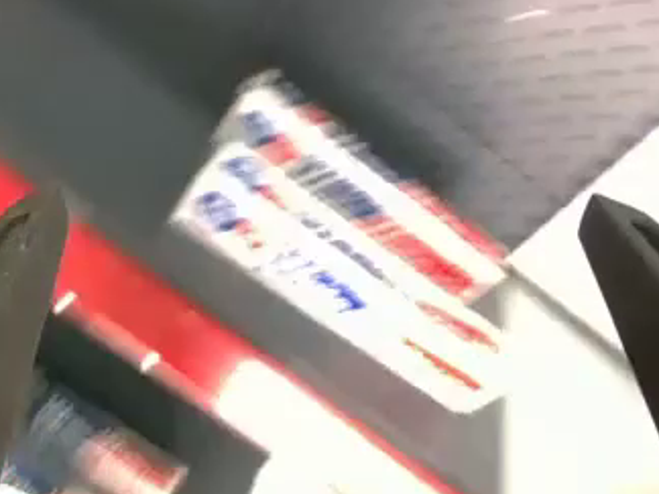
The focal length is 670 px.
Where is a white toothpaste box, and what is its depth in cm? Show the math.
Position in the image: (241, 224)
Edges: (197, 175), (447, 351)
Apparent size = √((447 − 197)² + (351 − 175)²) = 306 px
Real size ≈ 17.1 cm
Depth = focal length × real size / apparent size = 670 × 17.1 / 306 = 37.4 cm
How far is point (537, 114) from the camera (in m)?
0.53
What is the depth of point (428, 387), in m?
0.39
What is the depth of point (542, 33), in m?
0.50
